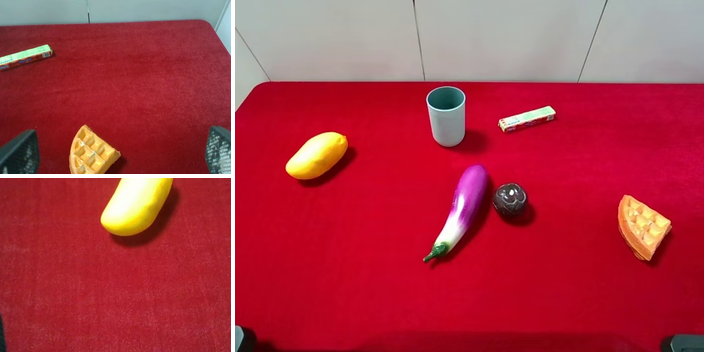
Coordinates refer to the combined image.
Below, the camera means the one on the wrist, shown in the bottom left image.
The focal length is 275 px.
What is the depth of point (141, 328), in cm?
32.0
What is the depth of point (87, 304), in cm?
34.2
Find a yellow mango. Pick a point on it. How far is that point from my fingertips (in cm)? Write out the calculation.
Where the fingertips would meet: at (147, 335), depth ≈ 10.2 cm
Yellow mango: at (137, 197), depth ≈ 35.0 cm
Forward = object depth - fingertip depth = 35.0 - 10.2 = 24.8 cm
Right of the fingertips ≈ 0.2 cm
Down from the fingertips ≈ -8.4 cm
Total distance = √(forward² + right² + down²) = √(24.8² + 0.2² + (-8.4)²) = 26.2 cm
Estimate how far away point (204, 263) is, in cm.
35.3
